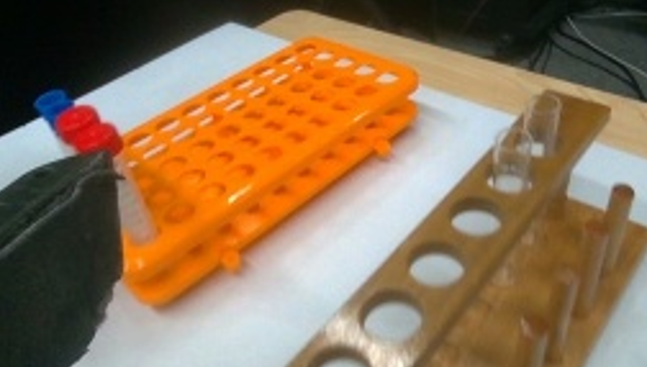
- closer to viewer the spot at pixel [465, 19] vs the wooden rack seen at [455, 306]: The wooden rack seen at [455, 306]
- distance camera to the spot at pixel [127, 134]: 15in
- the spot at pixel [47, 360] vs the spot at pixel [370, 14] farther: The spot at pixel [370, 14]
- distance from the spot at pixel [465, 19] to the wooden rack seen at [455, 306]: 61in
- measured depth of the spot at pixel [437, 155]: 16in
